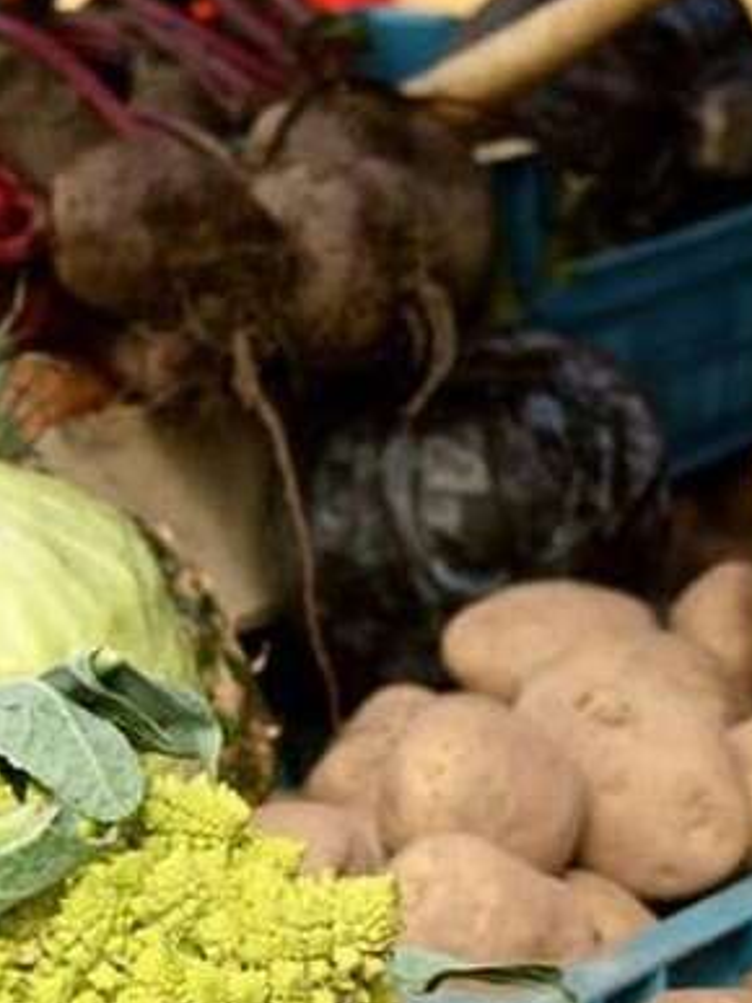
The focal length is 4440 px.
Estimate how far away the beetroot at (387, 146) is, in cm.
180.7
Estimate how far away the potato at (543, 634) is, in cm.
170.4
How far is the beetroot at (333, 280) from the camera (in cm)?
176.6
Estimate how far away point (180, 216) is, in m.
1.726
